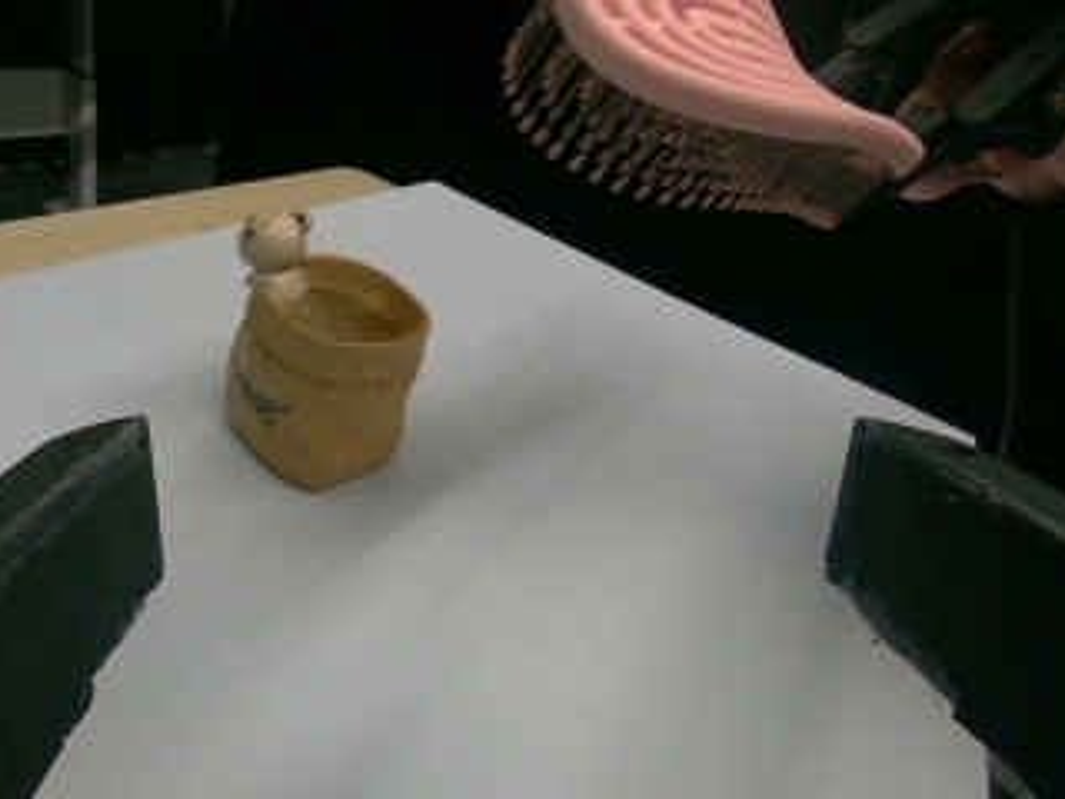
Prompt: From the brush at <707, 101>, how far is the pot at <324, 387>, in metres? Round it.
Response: It comes to 0.18 metres.

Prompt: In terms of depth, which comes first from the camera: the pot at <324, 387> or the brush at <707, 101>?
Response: That would be the brush.

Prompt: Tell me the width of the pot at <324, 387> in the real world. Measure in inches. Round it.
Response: About 3 inches.

